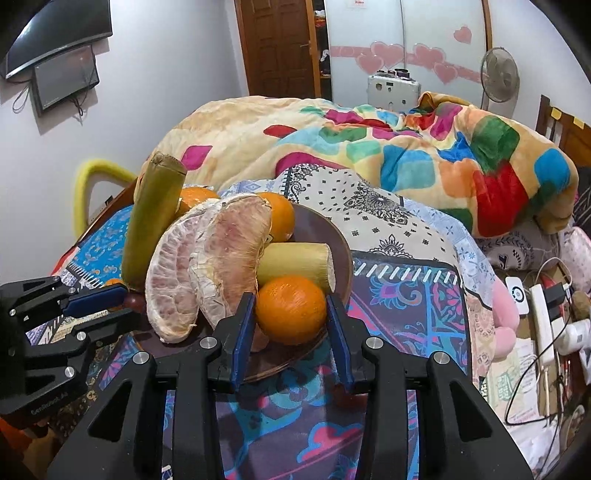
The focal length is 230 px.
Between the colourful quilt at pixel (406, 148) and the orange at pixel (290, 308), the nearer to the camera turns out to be the orange.
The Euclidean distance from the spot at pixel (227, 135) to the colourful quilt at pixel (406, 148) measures 0.460 meters.
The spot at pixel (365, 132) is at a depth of 0.525 meters.
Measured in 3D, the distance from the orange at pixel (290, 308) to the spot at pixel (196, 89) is 2.207 meters.
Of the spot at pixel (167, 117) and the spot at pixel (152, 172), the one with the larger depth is the spot at pixel (167, 117).
